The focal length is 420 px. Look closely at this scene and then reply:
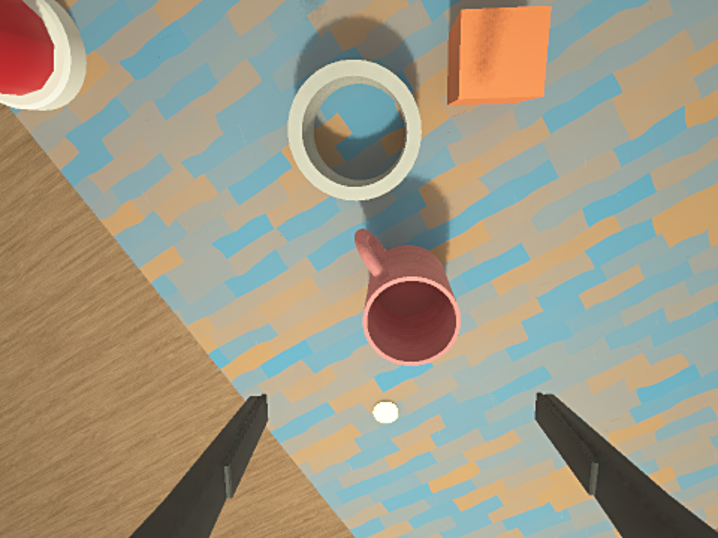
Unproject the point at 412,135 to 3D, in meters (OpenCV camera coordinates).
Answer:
(0.038, -0.096, 0.297)

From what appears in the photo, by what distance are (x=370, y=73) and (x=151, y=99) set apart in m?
0.189

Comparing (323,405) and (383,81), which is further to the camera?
(323,405)

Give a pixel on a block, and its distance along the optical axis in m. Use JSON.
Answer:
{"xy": [497, 56], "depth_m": 0.264}

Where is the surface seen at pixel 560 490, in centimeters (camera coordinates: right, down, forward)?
(21.8, 24.0, 44.2)

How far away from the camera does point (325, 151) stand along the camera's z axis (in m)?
0.352

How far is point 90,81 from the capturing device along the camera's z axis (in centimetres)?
35.1

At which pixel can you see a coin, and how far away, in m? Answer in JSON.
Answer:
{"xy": [385, 411], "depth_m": 0.425}

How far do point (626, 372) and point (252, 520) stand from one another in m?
1.728

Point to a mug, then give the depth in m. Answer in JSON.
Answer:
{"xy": [407, 307], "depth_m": 0.386}

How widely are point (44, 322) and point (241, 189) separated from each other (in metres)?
1.497

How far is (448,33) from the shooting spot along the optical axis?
31.8cm

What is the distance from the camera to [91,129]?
36.2 centimetres

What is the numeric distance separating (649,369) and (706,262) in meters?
0.112

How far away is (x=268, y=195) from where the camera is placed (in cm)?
36.8

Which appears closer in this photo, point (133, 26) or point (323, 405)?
point (133, 26)

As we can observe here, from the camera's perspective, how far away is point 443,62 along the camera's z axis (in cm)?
32.4

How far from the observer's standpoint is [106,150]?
1.204 feet

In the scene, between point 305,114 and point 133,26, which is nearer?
point 305,114

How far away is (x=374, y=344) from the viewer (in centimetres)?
30.9
